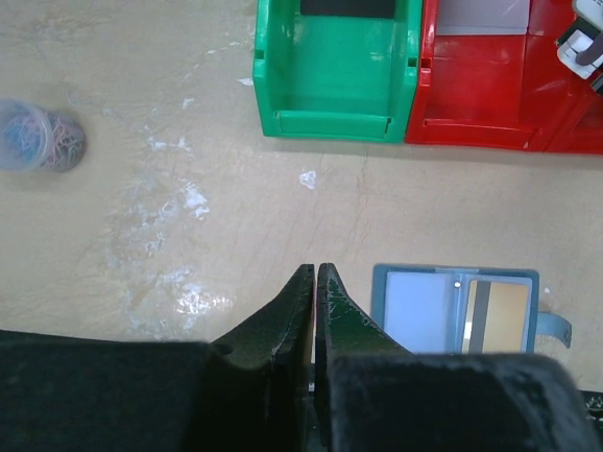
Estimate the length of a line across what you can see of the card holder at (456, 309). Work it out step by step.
Actual size ≈ 17.5 cm
Edge pixels: (370, 307), (552, 314)
Apparent size = √((552 - 370)² + (314 - 307)²) = 182 px
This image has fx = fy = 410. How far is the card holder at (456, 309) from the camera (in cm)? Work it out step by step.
Distance from the camera = focal length · actual size / apparent size = 410 · 17.5 / 182 = 39.4 cm
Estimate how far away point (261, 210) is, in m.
0.38
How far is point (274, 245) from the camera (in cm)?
38.7
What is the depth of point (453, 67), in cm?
36.9
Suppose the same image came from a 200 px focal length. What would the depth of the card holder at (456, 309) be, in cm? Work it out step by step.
Distance from the camera = focal length · actual size / apparent size = 200 · 17.5 / 182 = 19.2 cm
